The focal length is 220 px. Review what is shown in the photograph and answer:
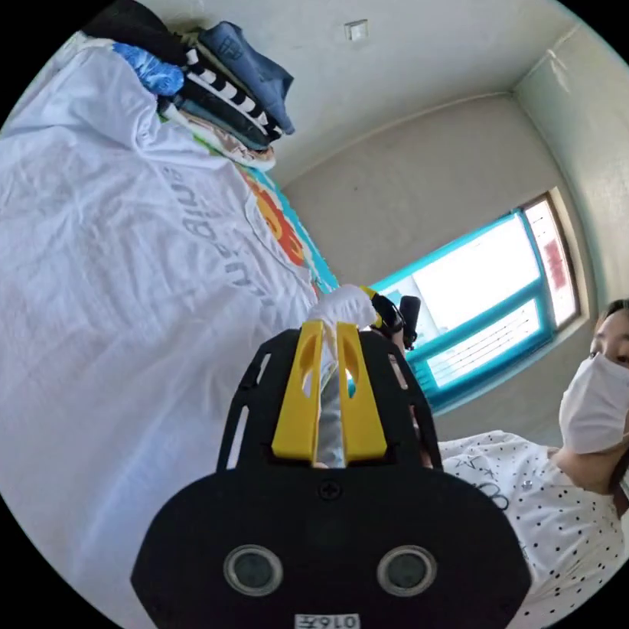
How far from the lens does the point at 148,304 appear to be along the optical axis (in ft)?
0.511

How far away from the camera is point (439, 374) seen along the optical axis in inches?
79.63

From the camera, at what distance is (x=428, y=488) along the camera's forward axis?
1.58 inches

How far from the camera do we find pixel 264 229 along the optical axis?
469mm

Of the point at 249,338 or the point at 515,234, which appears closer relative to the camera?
the point at 249,338

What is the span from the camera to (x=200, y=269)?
232 mm

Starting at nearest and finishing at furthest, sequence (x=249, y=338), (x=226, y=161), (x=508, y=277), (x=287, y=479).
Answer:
(x=287, y=479)
(x=249, y=338)
(x=226, y=161)
(x=508, y=277)

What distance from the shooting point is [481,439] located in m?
0.319

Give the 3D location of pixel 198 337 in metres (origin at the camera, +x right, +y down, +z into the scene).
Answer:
(-0.107, 0.020, 0.183)

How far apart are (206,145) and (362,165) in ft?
4.755

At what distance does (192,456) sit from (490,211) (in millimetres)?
2192

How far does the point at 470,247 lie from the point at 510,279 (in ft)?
1.825

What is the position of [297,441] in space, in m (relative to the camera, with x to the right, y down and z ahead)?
(-0.006, 0.041, 0.062)

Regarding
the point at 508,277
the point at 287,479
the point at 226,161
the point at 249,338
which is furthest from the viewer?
the point at 508,277

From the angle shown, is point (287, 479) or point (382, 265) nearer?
point (287, 479)

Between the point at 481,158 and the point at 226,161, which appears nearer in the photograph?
the point at 226,161

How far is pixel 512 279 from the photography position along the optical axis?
5.018ft

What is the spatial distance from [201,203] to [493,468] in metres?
0.647

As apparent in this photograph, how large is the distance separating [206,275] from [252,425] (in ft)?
0.715

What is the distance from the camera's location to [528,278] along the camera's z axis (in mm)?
1451

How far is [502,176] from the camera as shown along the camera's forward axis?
46.85 inches

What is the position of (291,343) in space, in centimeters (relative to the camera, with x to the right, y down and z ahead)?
(-1.1, 1.4, 10.3)

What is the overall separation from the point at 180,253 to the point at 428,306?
83.92 inches
